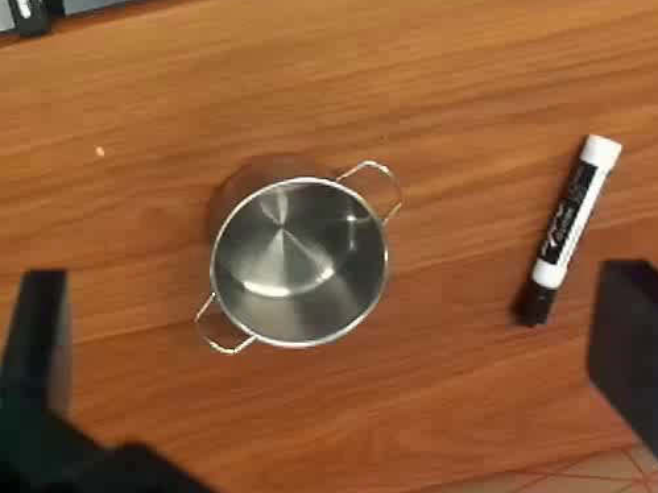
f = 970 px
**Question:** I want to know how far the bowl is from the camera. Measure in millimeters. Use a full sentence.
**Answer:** The camera's distance to the bowl comes out to 585 mm.

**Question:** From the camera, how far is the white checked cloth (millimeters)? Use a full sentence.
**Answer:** I can't tell, because I don't see any white checked cloth.

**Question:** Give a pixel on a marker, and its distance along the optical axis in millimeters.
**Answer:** <570, 227>, 614 mm

